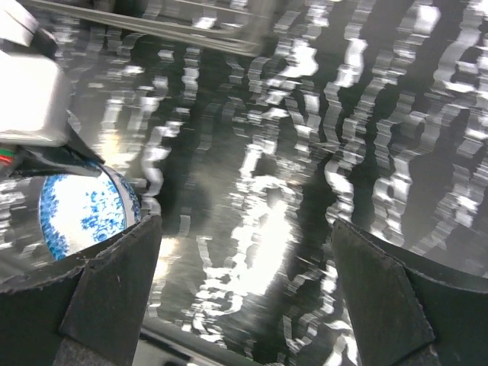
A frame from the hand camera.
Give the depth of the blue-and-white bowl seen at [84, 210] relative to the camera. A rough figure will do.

31cm

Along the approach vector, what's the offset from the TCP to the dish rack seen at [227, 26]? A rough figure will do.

28cm

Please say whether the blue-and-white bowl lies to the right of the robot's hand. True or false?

false

